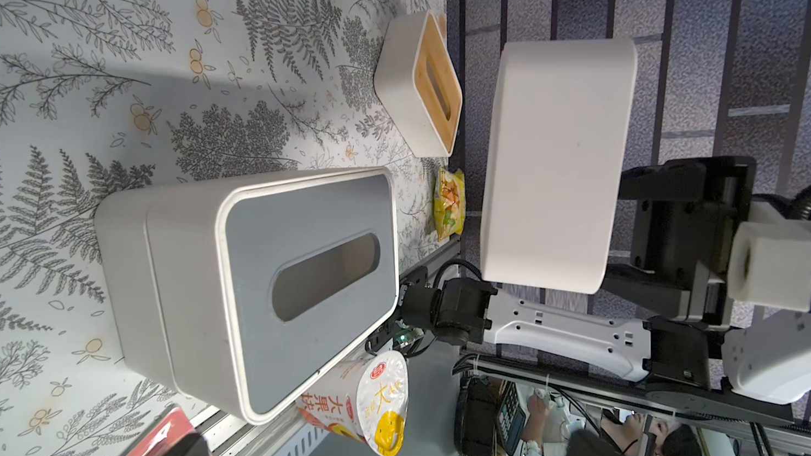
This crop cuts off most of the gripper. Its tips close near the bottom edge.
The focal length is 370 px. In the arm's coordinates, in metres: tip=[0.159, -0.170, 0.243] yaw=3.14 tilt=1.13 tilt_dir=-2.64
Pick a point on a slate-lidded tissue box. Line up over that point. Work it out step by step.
Slate-lidded tissue box: pixel (252, 230)
Where the gripper would land: (22, 333)
Error right in the picture ≈ 0.051 m
Error up in the picture ≈ 0.052 m
Picture right, in the arm's axes = (cos(yaw), sin(yaw)) = (cos(3.14), sin(3.14)) = (-1.000, 0.002)
Picture up, in the arm's axes = (-sin(yaw), cos(yaw)) = (-0.002, -1.000)
Move = error right × picture right + error up × picture up = 0.051 × (-1.000, 0.002) + 0.052 × (-0.002, -1.000) = (-0.051, -0.052) m
Target = tip + move = (0.159, -0.170) + (-0.051, -0.052) = (0.108, -0.222) m
Length of the move = √((-0.051)² + (-0.052)²) = 0.073 m
Lined up to begin with (within 0.02 m)? 0.073 ≥ 0.02, so no
